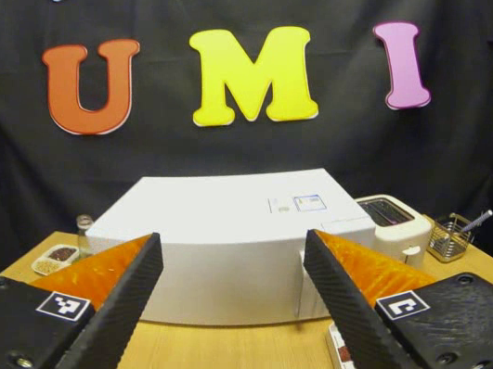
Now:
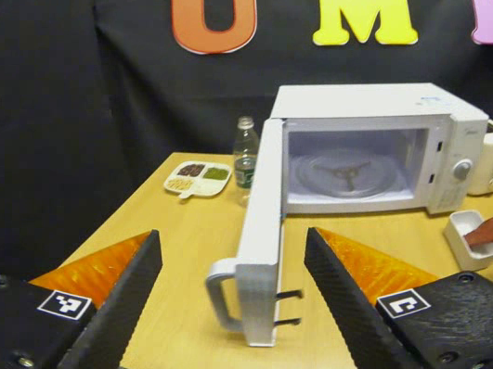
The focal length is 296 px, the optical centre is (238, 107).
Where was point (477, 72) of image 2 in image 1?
[395, 140]
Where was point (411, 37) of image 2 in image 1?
[310, 110]
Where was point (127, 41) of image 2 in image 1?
[7, 114]
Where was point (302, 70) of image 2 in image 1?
[182, 154]
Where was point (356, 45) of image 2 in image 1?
[244, 124]
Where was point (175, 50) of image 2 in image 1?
[51, 128]
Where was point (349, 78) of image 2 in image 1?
[232, 164]
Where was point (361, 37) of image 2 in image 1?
[249, 115]
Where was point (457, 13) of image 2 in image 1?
[368, 75]
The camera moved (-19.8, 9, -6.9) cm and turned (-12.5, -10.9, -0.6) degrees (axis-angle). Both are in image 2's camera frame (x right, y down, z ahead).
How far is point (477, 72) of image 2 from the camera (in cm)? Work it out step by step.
Same point in image 1: (395, 140)
Lens distortion: too large to triangulate
Estimated depth: about 76.5 cm
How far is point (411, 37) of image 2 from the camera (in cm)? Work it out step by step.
Same point in image 1: (310, 110)
Lens distortion: too large to triangulate
Estimated depth: about 80.9 cm
